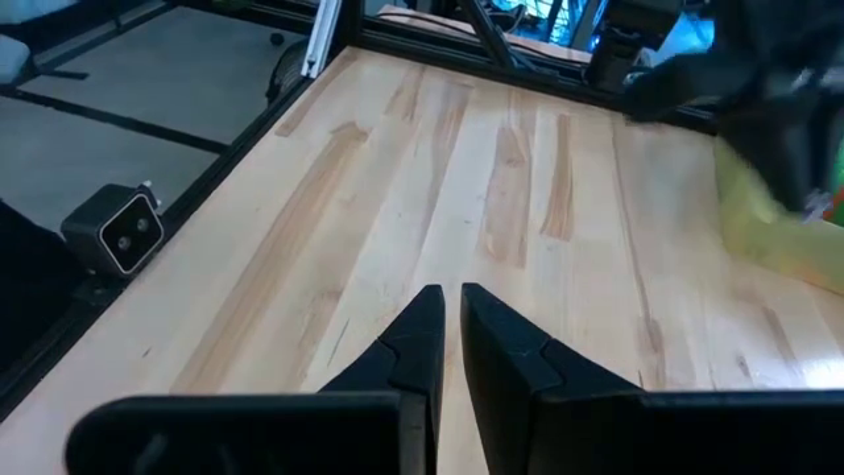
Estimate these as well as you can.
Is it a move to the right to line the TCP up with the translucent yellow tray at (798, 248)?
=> Yes.
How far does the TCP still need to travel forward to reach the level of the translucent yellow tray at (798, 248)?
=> Around 25.5 cm.
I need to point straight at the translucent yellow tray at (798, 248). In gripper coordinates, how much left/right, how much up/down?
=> Right: 32.6 cm / down: 8.8 cm.
